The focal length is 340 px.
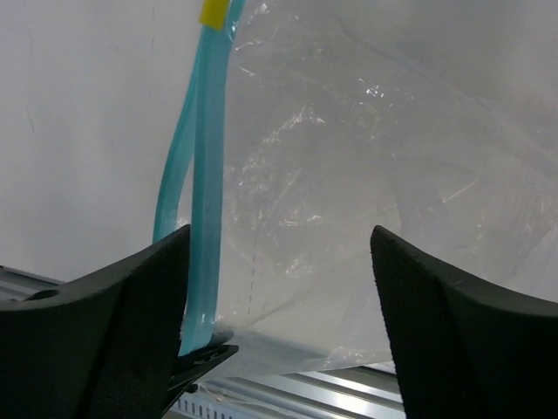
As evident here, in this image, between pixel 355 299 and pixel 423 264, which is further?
pixel 355 299

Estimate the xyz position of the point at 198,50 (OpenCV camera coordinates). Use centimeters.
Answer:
(-8.3, -13.9, 32.3)

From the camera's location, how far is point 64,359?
6.4 centimetres

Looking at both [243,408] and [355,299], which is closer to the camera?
[355,299]

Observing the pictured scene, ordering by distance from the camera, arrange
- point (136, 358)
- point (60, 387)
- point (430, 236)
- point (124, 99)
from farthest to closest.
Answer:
point (124, 99), point (430, 236), point (136, 358), point (60, 387)

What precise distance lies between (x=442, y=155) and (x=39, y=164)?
1.525 feet

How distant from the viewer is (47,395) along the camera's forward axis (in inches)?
2.39

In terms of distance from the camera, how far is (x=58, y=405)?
6.3cm

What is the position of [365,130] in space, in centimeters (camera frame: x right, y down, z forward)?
(6.9, -5.8, 29.4)

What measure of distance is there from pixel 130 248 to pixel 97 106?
168 mm

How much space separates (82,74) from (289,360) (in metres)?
0.391

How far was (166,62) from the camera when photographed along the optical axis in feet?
1.112

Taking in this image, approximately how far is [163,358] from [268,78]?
262mm

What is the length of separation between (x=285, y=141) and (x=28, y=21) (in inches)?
12.88

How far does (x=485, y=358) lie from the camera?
0.224ft

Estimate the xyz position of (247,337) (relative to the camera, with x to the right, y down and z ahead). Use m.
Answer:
(-0.045, 0.161, 0.387)

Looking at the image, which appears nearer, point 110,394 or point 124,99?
point 110,394

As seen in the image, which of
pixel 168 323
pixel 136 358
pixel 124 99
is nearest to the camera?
pixel 136 358

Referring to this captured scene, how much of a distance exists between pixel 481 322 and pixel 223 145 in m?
0.298

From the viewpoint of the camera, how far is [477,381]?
0.231 ft

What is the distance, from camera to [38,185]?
43.4 centimetres

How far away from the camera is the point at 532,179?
0.261 meters

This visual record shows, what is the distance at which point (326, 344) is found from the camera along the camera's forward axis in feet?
1.162
